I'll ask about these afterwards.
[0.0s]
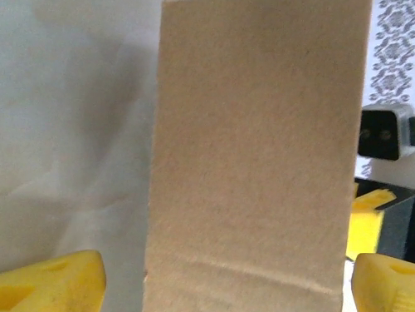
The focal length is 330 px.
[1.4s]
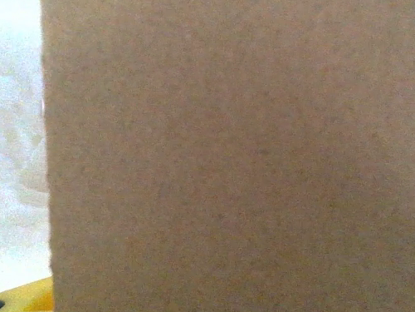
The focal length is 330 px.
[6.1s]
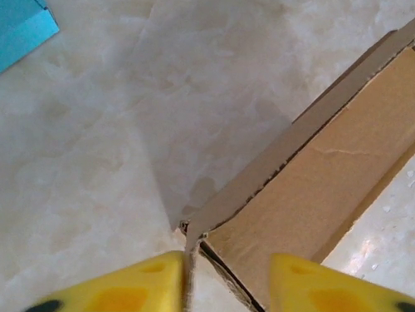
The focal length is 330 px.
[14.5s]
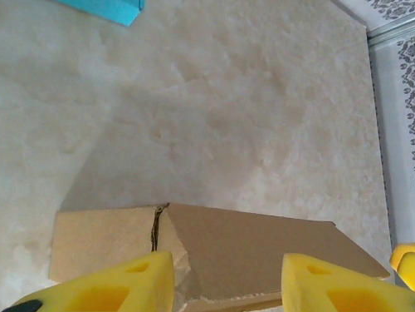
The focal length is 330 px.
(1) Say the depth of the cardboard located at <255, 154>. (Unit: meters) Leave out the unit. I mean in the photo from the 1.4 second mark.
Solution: 0.048
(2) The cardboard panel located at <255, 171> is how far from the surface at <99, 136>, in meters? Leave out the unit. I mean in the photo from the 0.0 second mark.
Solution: 0.056
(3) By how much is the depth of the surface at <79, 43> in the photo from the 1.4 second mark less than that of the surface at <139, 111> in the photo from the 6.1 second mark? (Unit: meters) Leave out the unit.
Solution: 0.249
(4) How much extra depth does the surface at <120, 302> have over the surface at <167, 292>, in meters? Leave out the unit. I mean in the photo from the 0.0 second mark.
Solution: 0.038
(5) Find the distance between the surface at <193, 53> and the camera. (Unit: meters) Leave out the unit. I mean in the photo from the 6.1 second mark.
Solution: 0.317
